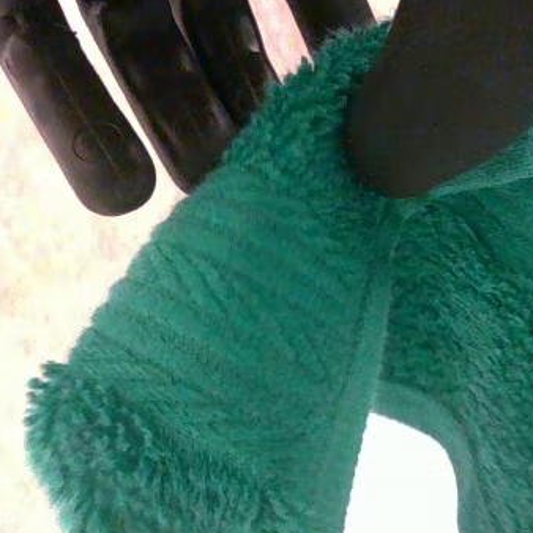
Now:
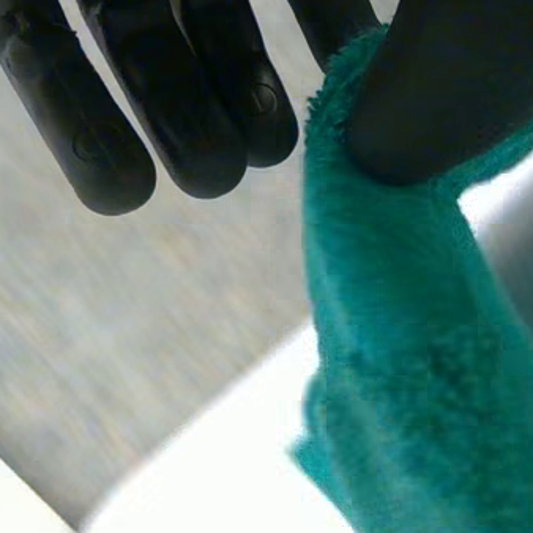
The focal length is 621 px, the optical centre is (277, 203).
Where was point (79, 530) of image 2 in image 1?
out of view
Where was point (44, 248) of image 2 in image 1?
[13, 323]
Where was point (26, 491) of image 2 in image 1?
out of view
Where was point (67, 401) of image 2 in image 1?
[2, 464]
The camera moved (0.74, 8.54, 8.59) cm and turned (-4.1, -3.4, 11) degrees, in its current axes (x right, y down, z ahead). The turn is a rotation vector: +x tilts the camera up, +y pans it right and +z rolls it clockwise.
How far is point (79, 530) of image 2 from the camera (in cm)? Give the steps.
Same point in image 1: out of view, so can't triangulate
Estimated depth ≈ 60.5 cm
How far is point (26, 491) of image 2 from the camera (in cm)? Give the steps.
Same point in image 1: out of view, so can't triangulate
Estimated depth ≈ 58.9 cm
